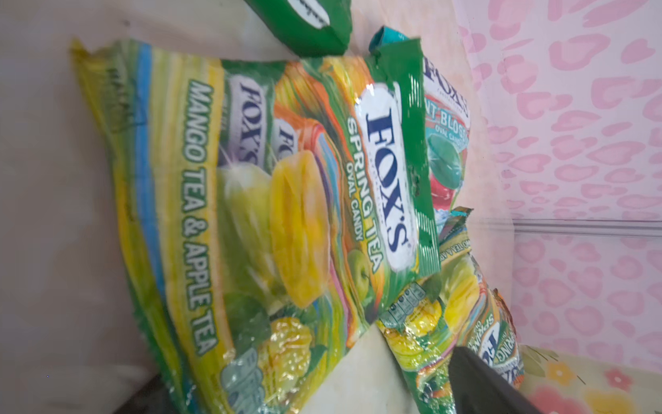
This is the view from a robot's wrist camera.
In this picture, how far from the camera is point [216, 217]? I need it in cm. 7.1
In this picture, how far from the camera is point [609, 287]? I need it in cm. 69.8
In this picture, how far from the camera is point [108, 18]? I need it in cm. 7.8
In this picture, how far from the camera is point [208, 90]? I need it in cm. 7.3
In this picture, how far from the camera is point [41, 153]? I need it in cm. 6.7
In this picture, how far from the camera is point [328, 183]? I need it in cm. 10.3
